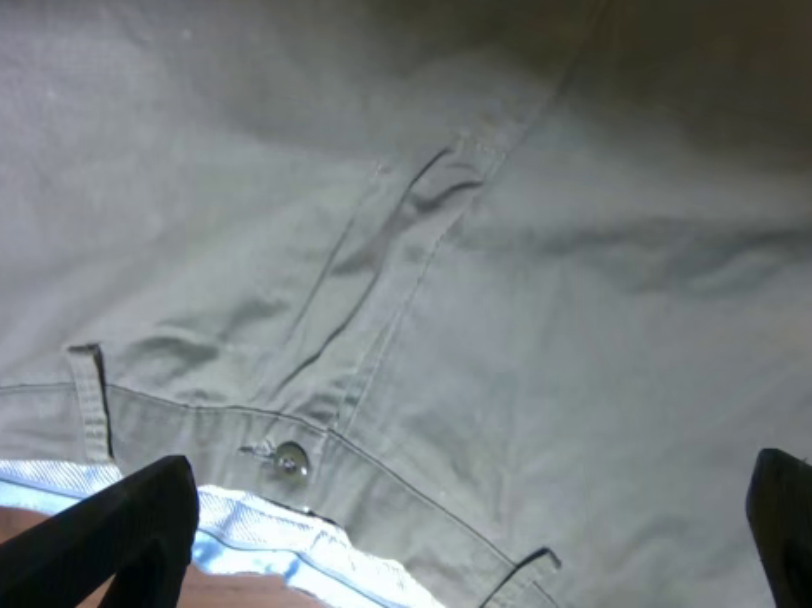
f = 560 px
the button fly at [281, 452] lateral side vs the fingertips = left
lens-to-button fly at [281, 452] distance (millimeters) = 233
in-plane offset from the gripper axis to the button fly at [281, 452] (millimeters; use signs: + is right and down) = -78, 86
